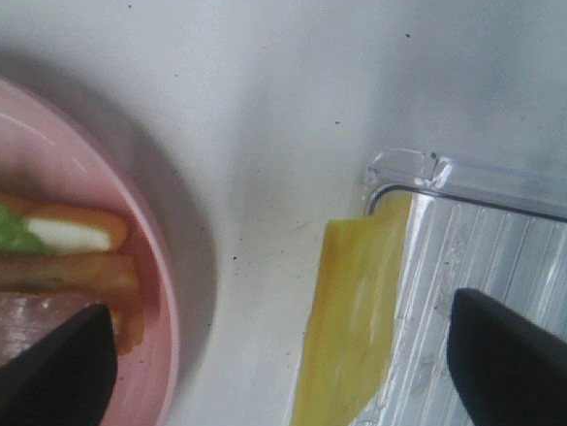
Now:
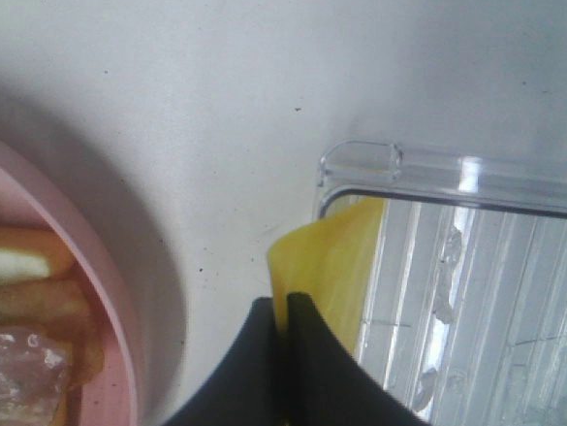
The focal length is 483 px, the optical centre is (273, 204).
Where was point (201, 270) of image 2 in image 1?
[234, 258]
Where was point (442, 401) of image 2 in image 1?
[436, 389]
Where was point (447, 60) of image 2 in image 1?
[464, 93]
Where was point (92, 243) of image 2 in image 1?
[154, 222]
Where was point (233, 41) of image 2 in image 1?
[288, 59]
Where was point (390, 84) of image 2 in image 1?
[416, 108]
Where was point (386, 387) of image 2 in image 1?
[388, 375]
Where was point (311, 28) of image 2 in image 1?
[356, 55]
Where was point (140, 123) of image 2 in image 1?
[197, 122]
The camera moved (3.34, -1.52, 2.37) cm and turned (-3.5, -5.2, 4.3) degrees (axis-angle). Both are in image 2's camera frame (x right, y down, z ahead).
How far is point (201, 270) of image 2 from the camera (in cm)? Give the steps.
Match in image 1: (234, 258)
Lens distortion: small
Without the rotation = (234, 258) rotated by (3.5, 5.2, -4.3) degrees = (281, 229)
Parallax in x = 281 - 201 = 80 px
Pixels from centre = 281 - 273 = 8 px
Depth = (focal length × move right - pixels from centre × move ahead) / parallax = (483 × 3.34 - 8 × 2.37) / 80 = (1613.22 - 18.96) / 80 = 1594.26 / 80 = 19.9 cm
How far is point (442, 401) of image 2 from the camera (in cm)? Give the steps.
Match in image 1: (436, 389)
Lens distortion: small
Without the rotation = (436, 389) rotated by (3.5, 5.2, -4.3) degrees = (495, 348)
Parallax in x = 495 - 442 = 53 px
Pixels from centre = 495 - 273 = 222 px
Depth = (focal length × move right - pixels from centre × move ahead) / parallax = (483 × 3.34 - 222 × 2.37) / 53 = (1613.22 - 526.14) / 53 = 1087.08 / 53 = 20.5 cm
